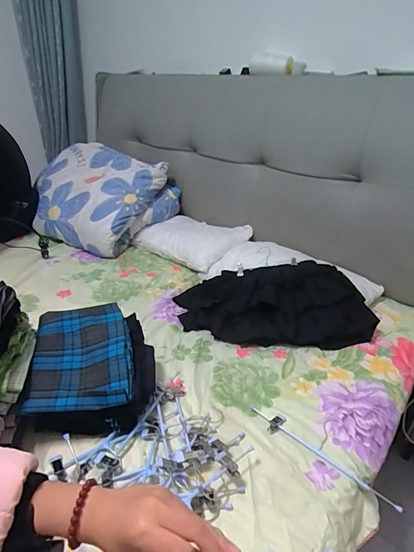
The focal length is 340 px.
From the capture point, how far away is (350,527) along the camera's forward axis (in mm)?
548

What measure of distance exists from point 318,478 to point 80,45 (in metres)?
1.862

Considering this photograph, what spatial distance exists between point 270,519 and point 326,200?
92.0 cm

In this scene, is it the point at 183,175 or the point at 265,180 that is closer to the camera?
the point at 265,180

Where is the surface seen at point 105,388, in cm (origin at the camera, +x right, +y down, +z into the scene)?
(-18.8, 20.9, 63.1)

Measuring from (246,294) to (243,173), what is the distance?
1.803 feet

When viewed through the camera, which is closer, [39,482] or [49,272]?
[39,482]

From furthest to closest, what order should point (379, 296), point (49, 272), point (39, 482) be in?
point (49, 272), point (379, 296), point (39, 482)

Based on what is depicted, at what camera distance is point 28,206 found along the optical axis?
138.4 centimetres

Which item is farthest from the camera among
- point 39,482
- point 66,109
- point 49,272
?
point 66,109

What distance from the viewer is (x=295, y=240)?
1215mm

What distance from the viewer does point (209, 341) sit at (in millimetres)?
930

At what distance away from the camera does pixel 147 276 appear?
4.014 feet

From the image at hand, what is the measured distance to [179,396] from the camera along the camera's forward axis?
2.471 feet

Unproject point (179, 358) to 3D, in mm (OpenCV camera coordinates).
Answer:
(-71, 209, 864)

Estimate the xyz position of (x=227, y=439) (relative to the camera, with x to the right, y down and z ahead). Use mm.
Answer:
(39, 317, 655)

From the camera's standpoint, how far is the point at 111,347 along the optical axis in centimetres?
70.1

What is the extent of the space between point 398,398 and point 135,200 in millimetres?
1068

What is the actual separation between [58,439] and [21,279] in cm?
70.0

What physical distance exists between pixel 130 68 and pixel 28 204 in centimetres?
78.8

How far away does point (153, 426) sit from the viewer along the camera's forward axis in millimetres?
668

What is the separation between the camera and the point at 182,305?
3.479ft

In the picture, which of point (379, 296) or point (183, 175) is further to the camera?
point (183, 175)
